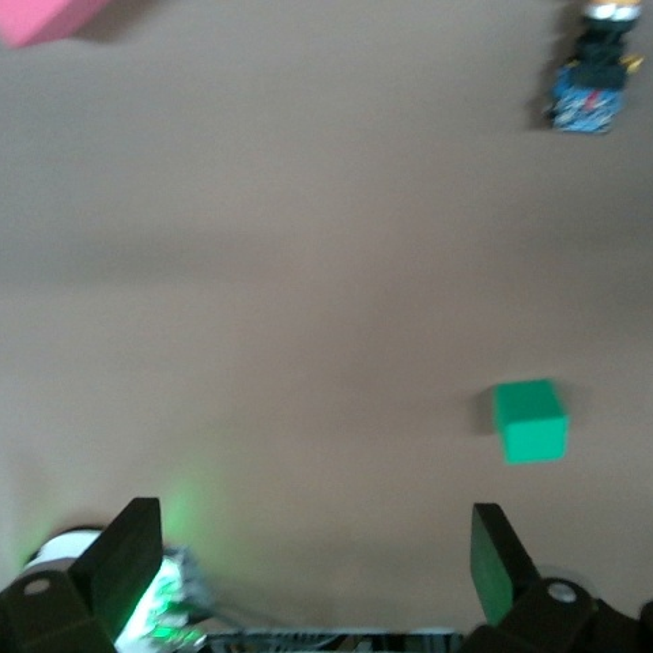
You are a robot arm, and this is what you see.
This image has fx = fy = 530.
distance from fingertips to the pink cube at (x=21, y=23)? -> Around 28.8cm.
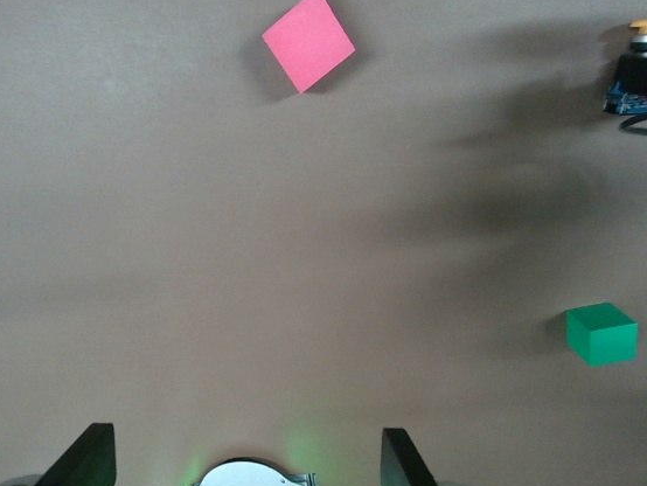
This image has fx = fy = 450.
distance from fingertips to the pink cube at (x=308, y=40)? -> Around 35.4cm.
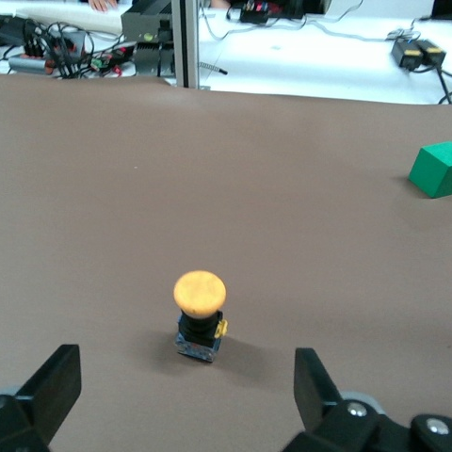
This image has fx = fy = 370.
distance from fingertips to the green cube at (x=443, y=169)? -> Around 42.5cm.
